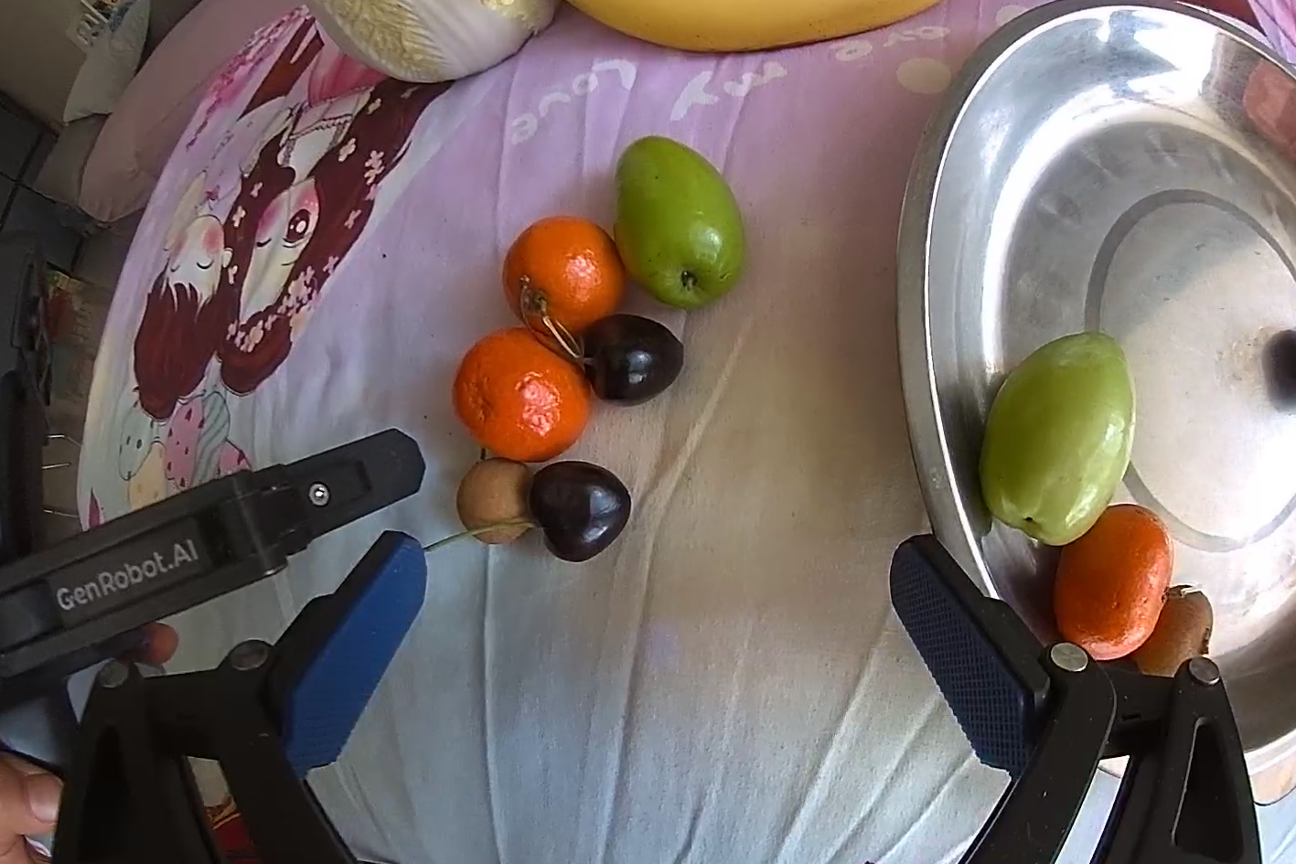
Query: If the photo is flipped horizontally, on which side of the small brown fruit located at x=493, y=492 would the green fruit located at x=1062, y=418 appear: right or left?
Result: Left
Query: If something is placed just left of the tangerine located at x=523, y=401 in the picture, is it on the side of the tangerine located at x=523, y=401 that faces the green fruit located at x=1062, y=418?
Result: No
Query: If a depth image from this camera shows near things brighter, would the green fruit located at x=1062, y=418 appear darker than the small brown fruit located at x=493, y=492?
Result: No
